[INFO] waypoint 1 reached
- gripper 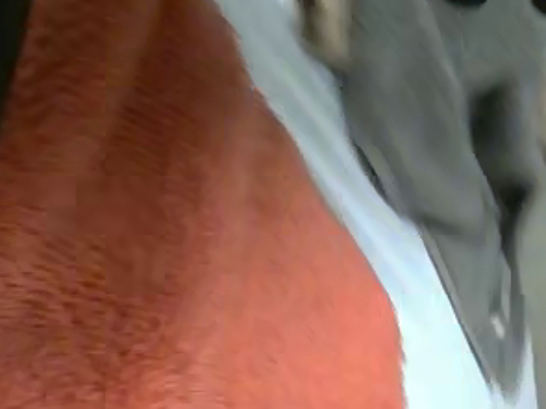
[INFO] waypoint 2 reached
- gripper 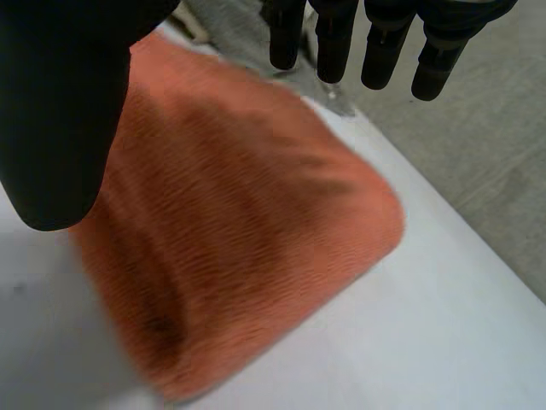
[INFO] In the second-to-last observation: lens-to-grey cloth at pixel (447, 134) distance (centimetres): 43
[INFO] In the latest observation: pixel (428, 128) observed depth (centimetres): 67
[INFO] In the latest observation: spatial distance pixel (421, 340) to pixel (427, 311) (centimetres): 4
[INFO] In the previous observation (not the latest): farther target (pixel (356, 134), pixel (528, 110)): pixel (528, 110)
